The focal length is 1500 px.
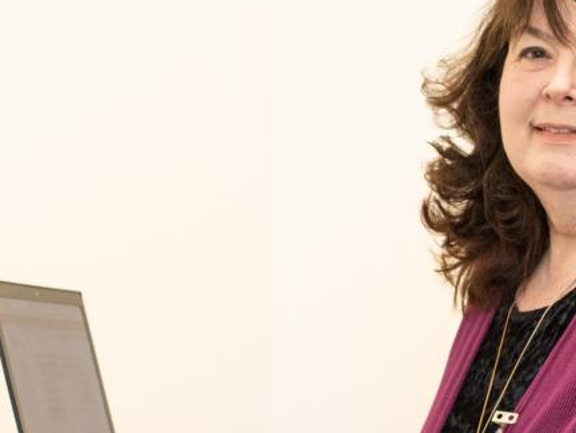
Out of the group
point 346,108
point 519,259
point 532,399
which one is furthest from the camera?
point 346,108

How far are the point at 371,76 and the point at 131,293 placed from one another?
2.45ft

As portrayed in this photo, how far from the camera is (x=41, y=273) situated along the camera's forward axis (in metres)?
2.62

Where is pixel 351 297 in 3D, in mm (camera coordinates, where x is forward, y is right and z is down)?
(3221, 137, 174)

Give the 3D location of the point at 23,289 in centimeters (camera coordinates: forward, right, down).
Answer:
(214, -37, 10)

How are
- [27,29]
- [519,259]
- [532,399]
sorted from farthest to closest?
[27,29]
[519,259]
[532,399]

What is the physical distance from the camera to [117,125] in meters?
2.85

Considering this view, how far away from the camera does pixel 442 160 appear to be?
2.22 m

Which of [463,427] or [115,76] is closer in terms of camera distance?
[463,427]

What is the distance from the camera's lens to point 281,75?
3.31 metres

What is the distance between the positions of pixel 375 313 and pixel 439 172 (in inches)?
40.5

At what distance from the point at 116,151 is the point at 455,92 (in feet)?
2.98

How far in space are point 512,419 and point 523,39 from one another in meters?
0.51

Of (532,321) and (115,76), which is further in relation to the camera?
(115,76)

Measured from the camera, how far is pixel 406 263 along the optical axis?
3.17m

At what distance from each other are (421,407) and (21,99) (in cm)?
108

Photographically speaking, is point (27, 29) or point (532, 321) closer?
point (532, 321)

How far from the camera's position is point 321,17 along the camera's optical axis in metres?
3.28

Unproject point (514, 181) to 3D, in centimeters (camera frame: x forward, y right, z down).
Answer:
(212, 32, -5)

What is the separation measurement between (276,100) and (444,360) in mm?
682

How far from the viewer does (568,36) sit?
1.86 metres

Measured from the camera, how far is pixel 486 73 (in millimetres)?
2096

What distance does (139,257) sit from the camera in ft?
9.48
